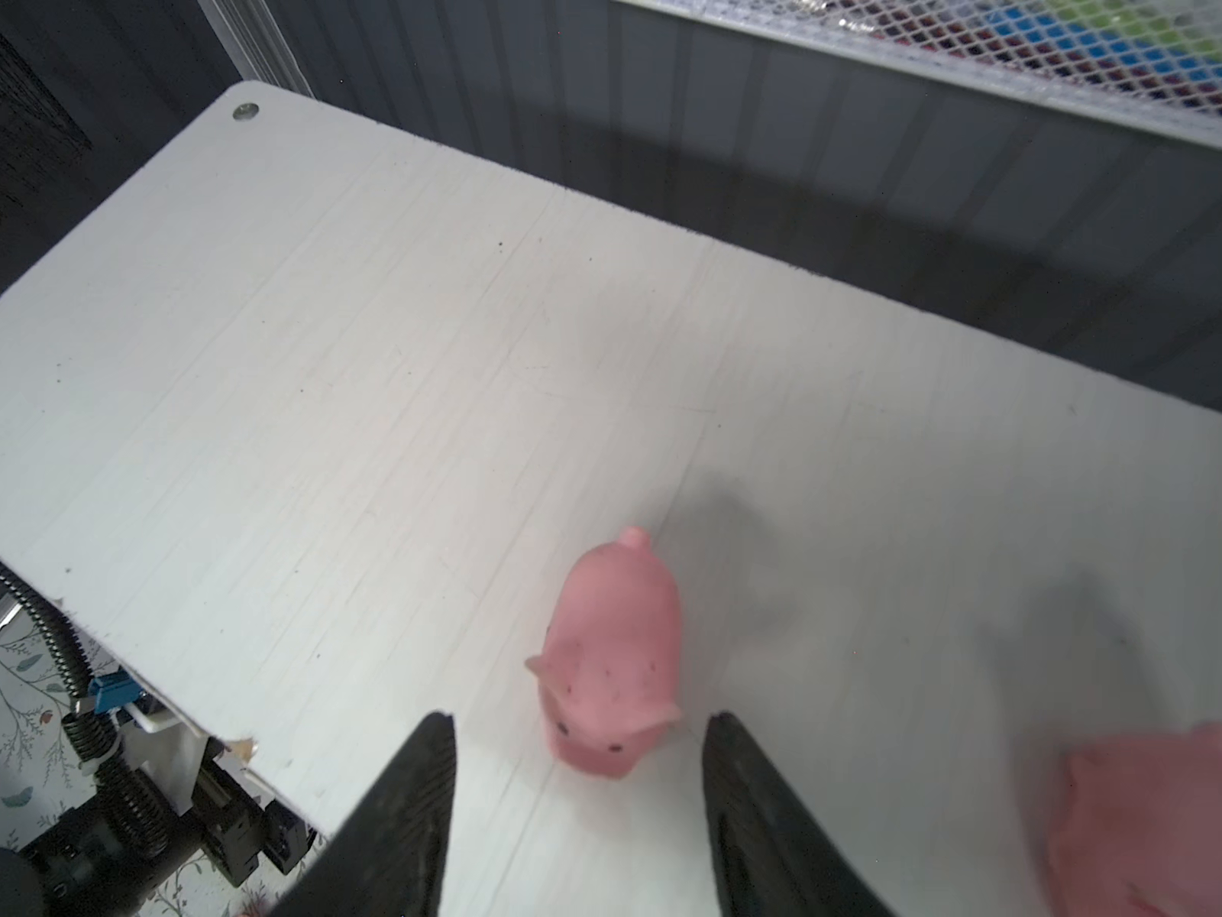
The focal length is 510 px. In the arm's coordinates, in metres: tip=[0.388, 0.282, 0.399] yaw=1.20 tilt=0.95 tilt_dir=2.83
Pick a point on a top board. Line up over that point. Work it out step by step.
Top board: at (350, 358)
Where the gripper would land: (579, 739)
Offset right in the image ≈ -0.079 m
Offset up in the image ≈ 0.108 m
Image right, in the arm's axes = (cos(yaw), sin(yaw)) = (cos(1.20), sin(1.20)) = (0.362, 0.932)
Image up, in the arm's axes = (-sin(yaw), cos(yaw)) = (-0.932, 0.362)
Move = offset right * image right + offset up * image up = -0.079 * (0.362, 0.932) + 0.108 * (-0.932, 0.362) = (-0.129, -0.035) m
Goal = tip + move = (0.388, 0.282) + (-0.129, -0.035) = (0.259, 0.247) m
Length of the move = sqrt((-0.129)^2 + (-0.035)^2) = 0.134 m
Lined up to begin with (within 0.02 m)? 0.134 >= 0.02, so no
